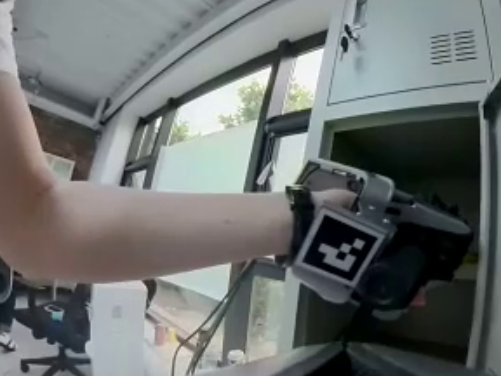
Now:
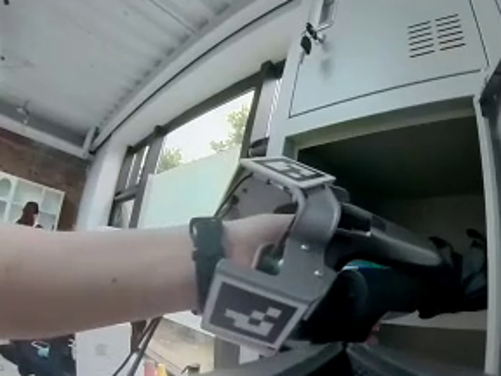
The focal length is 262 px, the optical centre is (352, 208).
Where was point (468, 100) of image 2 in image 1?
[475, 104]
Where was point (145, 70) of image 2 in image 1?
[160, 43]
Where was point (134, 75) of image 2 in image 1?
[149, 48]
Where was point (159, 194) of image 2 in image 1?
[170, 165]
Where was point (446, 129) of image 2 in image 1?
[456, 125]
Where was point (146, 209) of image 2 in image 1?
[158, 180]
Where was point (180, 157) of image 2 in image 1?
[186, 129]
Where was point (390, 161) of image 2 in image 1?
[407, 146]
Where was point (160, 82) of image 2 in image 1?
[176, 56]
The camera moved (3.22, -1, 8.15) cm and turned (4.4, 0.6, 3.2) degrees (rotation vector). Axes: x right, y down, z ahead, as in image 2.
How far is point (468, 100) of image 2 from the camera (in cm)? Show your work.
In image 1: (475, 104)
Lens distortion: too large to triangulate
Estimated depth ~ 24.1 cm
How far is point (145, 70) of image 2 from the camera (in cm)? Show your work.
In image 1: (160, 43)
Lens distortion: too large to triangulate
Estimated depth ~ 191.2 cm
